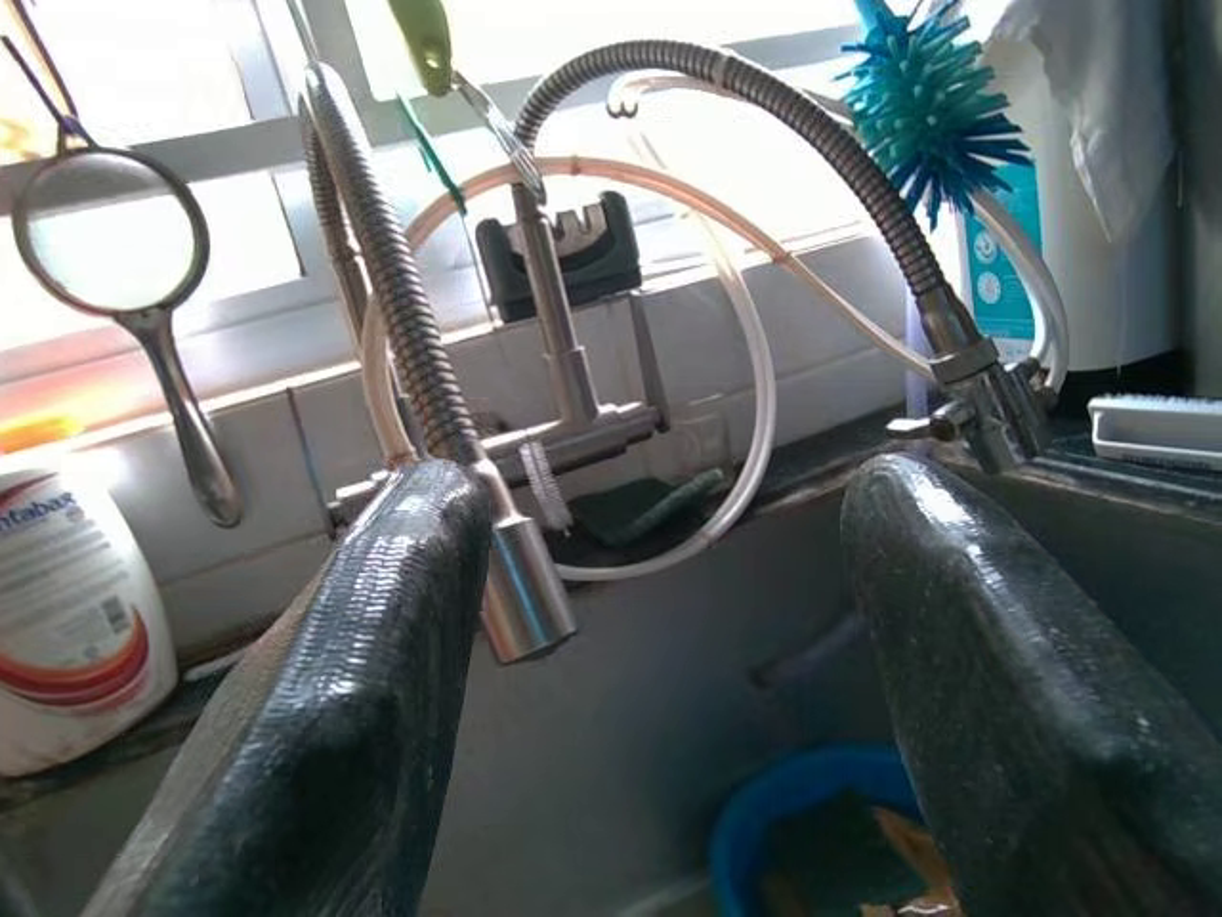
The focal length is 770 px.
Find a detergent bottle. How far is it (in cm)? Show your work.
Pixel: (79, 604)
Edge pixels: (89, 470), (89, 751)
Apparent span = 751 − 470 = 281 px
Actual span ≈ 12.5 cm
Distance from the camera = focal length × actual span / apparent span = 770 × 12.5 / 281 = 34.3 cm
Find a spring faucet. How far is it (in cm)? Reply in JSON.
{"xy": [411, 362], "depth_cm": 20.1}
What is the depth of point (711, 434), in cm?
45.7
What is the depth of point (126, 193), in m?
0.37
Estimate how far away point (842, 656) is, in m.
0.47
